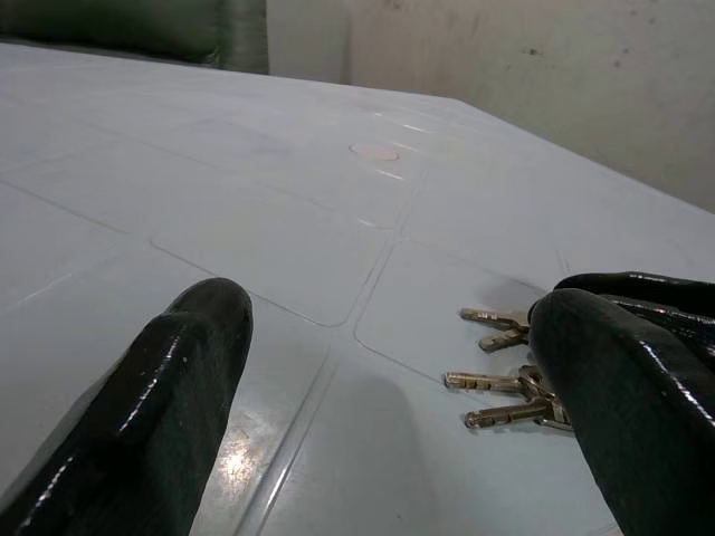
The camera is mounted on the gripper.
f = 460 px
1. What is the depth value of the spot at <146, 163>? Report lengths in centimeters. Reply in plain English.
The camera's distance to the spot at <146, 163> comes out to 30.6 centimeters.
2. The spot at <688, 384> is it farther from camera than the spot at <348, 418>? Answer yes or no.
no
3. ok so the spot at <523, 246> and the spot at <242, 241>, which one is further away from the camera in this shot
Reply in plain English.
Comparing the spot at <523, 246> with the spot at <242, 241>, the object at greater depth is the spot at <523, 246>.
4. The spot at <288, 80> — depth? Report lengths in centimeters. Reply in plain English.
In camera coordinates, the spot at <288, 80> has a depth of 71.2 centimeters.
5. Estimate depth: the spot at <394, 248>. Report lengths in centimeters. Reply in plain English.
In this image, the depth of the spot at <394, 248> is roughly 26.4 centimeters.
